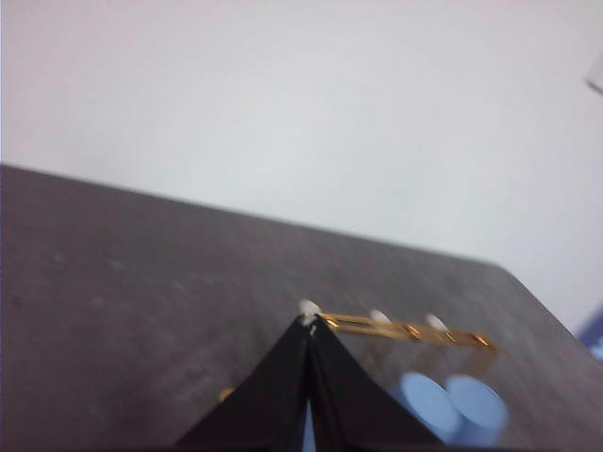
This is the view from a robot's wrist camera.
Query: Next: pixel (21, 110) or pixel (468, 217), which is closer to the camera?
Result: Pixel (21, 110).
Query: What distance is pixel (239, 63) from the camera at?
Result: 0.609 m.
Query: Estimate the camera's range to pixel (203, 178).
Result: 0.673 m.
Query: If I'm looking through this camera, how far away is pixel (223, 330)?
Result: 0.434 m.
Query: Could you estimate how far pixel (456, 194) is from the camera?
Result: 0.828 m.
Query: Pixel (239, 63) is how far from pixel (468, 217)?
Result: 0.529 m.
